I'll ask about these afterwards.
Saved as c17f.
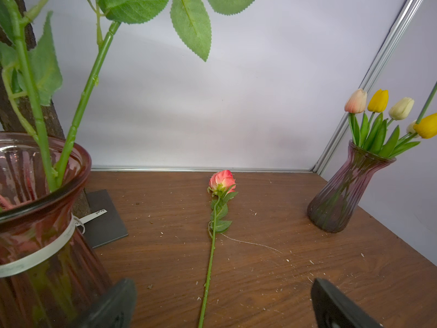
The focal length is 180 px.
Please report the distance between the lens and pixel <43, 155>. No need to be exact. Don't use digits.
thirteen centimetres
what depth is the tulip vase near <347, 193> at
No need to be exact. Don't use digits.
forty-four centimetres
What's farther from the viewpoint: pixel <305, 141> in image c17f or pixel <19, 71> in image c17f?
pixel <305, 141> in image c17f
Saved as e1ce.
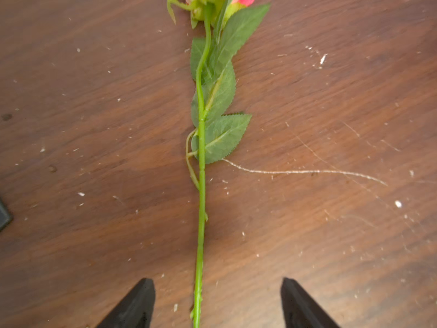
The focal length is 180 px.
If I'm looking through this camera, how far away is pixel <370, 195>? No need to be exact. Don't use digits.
sixteen centimetres
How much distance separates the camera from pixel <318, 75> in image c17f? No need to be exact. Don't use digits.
sixty-three centimetres
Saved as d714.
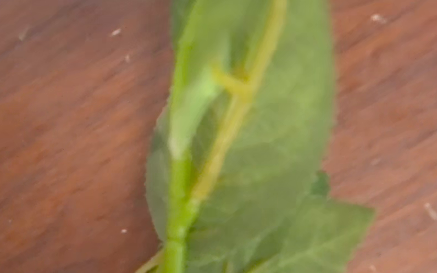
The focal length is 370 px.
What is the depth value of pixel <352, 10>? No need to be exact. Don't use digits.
eleven centimetres
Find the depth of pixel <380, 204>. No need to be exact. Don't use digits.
ten centimetres
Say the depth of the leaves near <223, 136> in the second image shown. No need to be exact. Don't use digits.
fifteen centimetres
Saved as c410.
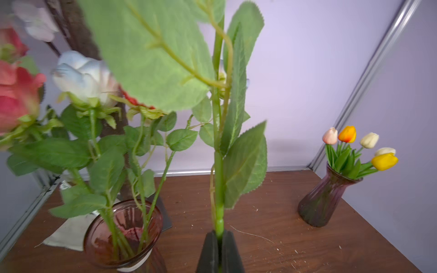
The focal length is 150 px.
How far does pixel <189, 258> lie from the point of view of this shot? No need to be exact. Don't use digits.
forty centimetres
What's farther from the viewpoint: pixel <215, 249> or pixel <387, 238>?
pixel <387, 238>
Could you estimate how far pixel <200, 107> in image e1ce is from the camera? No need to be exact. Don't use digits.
sixteen centimetres
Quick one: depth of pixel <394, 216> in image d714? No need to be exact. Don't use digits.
ten centimetres
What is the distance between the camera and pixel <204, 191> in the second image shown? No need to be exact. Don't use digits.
fifteen centimetres
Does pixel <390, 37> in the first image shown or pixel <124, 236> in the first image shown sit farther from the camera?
pixel <390, 37> in the first image shown
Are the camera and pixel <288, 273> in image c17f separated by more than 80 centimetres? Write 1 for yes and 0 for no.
0
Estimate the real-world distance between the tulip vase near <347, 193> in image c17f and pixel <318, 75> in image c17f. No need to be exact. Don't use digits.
thirty-nine centimetres
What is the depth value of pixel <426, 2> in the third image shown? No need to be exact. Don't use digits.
eleven centimetres
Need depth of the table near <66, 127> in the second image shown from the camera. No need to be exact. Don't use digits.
sixteen centimetres
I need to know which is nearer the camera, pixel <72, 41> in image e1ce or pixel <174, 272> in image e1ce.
pixel <174, 272> in image e1ce
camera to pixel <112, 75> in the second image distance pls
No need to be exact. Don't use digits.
seventeen centimetres
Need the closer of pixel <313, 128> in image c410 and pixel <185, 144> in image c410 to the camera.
pixel <185, 144> in image c410
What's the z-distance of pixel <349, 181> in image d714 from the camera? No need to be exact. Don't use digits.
ten centimetres
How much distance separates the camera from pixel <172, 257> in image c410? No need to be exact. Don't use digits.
thirty-nine centimetres
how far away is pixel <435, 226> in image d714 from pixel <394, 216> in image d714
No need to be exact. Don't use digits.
one centimetre
